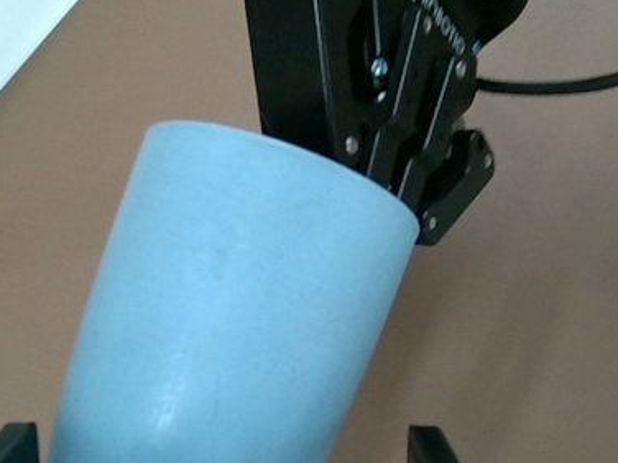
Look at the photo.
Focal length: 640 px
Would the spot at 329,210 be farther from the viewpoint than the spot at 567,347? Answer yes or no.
No.
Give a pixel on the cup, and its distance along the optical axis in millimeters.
227,365, 137 millimeters
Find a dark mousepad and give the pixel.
This photo doesn't show any dark mousepad.
